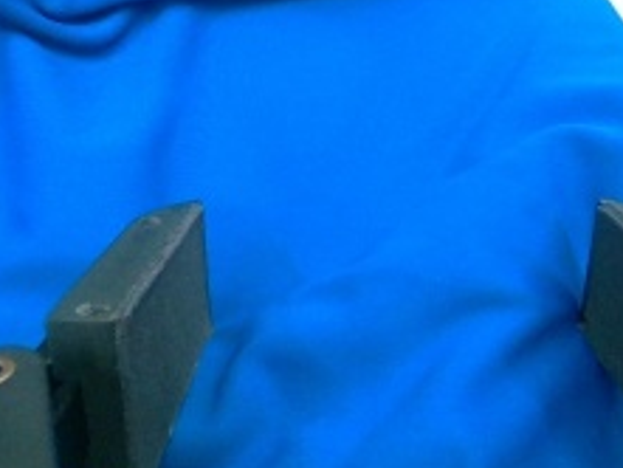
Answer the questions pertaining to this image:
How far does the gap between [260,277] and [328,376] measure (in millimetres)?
23

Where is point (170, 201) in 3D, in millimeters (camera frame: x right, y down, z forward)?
(-27, -6, 120)

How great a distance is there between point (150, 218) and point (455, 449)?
2.27 inches

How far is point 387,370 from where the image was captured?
9.8cm

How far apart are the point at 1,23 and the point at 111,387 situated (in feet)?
0.37

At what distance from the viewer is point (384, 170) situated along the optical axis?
12.2 centimetres

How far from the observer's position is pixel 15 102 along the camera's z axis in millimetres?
134

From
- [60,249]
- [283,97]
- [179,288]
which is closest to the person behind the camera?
[179,288]

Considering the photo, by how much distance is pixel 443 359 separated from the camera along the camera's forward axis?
0.322ft

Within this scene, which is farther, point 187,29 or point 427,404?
point 187,29

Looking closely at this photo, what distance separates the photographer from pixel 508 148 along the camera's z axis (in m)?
0.12

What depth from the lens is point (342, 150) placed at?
12.5 centimetres

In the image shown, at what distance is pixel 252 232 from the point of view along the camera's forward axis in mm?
116

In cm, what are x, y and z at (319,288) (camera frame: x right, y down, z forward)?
(0.2, 0.9, 10.6)

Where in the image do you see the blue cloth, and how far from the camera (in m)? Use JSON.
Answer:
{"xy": [311, 125], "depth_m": 0.129}

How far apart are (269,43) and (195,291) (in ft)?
0.24

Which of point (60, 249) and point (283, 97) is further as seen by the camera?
point (283, 97)

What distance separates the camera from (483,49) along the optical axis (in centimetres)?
13.4
